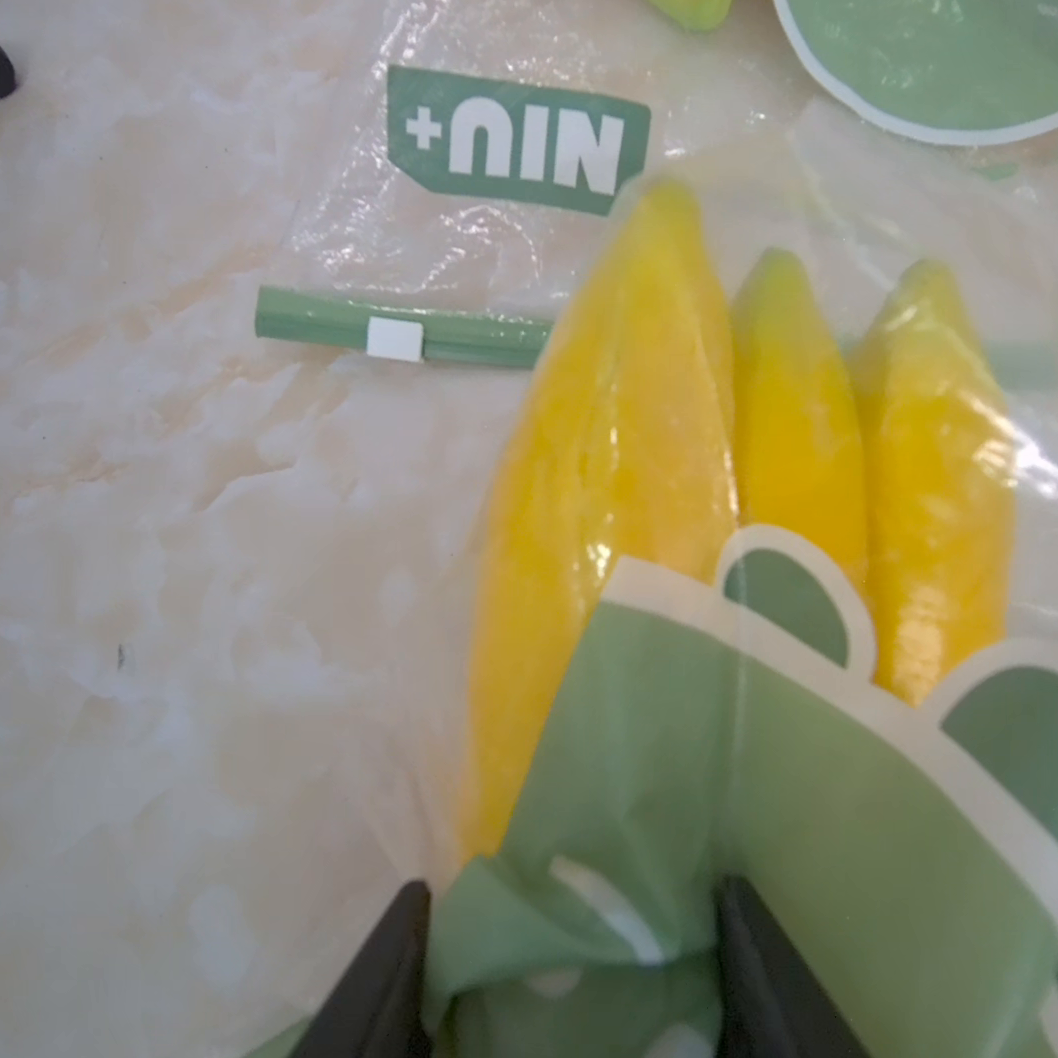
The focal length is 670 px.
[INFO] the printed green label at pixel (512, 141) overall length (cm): 6.4
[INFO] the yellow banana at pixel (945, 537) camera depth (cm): 9.8
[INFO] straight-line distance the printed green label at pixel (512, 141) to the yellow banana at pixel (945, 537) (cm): 13.4
